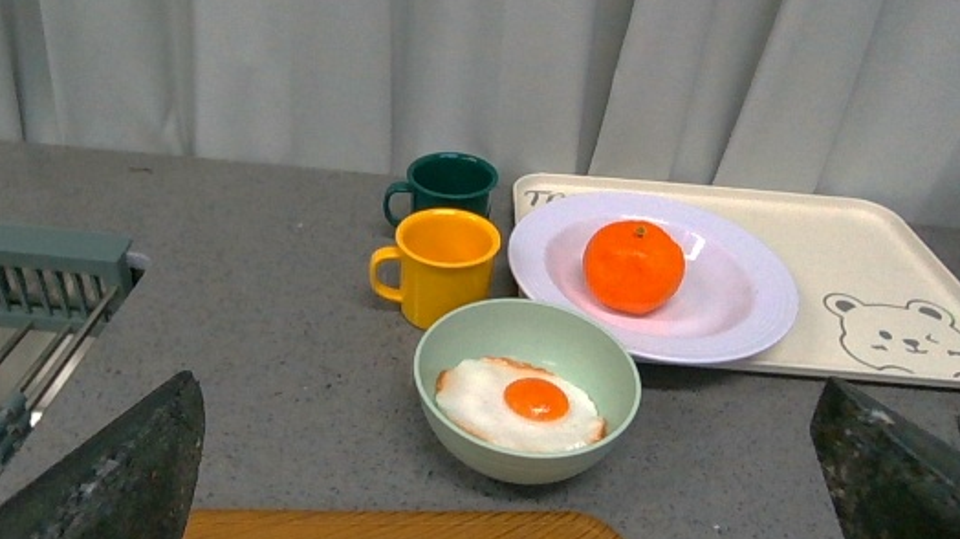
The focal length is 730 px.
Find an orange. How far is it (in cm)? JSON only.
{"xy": [632, 264], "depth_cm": 55.0}
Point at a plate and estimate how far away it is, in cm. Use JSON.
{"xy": [735, 305], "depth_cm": 58.9}
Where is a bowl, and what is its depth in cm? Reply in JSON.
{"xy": [548, 336], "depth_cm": 49.1}
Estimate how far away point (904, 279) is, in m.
0.643
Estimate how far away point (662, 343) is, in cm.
53.4
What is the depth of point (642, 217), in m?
0.668
